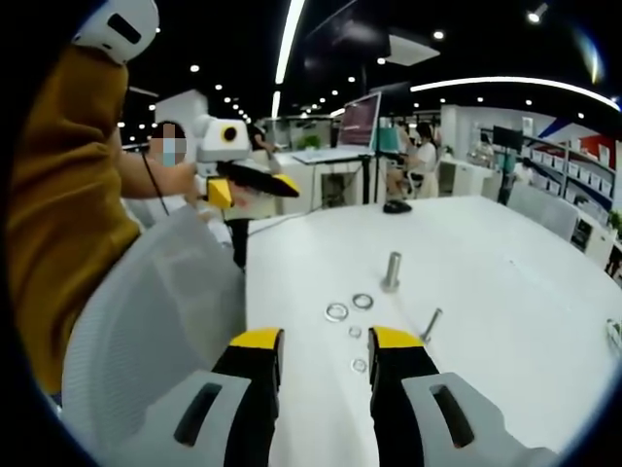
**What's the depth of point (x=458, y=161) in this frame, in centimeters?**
~259.9 cm

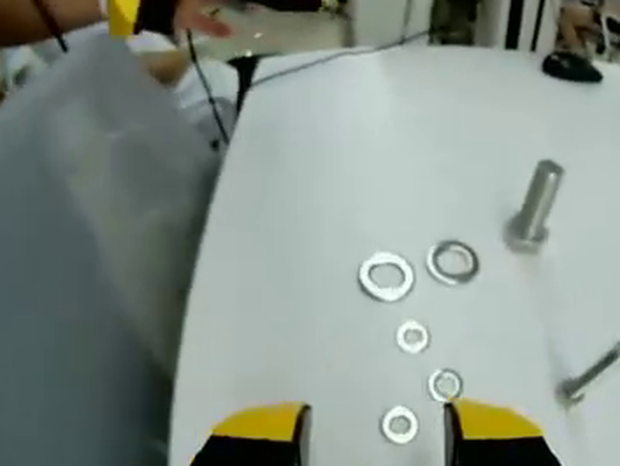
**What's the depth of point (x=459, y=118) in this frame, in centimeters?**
~34.5 cm

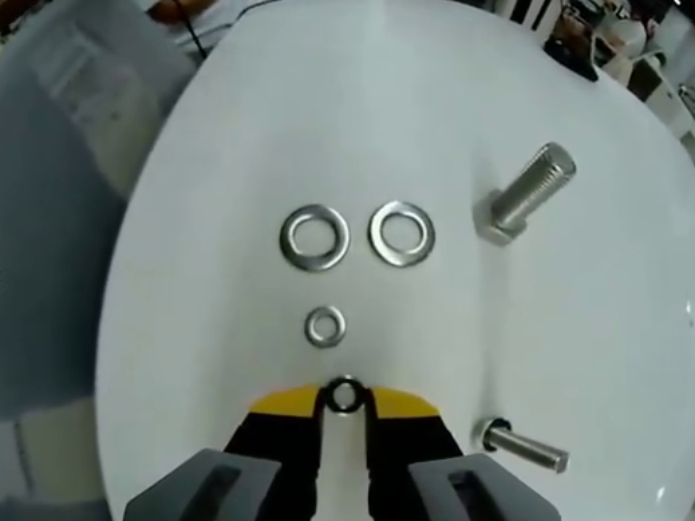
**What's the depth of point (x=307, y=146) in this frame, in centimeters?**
~15.9 cm

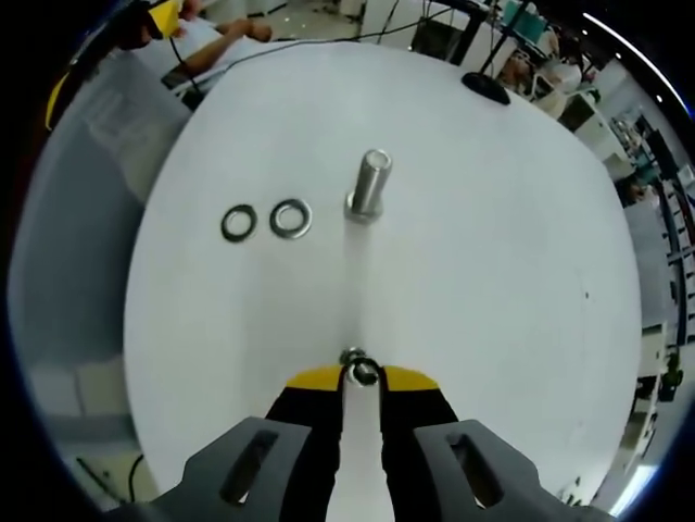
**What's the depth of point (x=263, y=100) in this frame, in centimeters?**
~21.5 cm

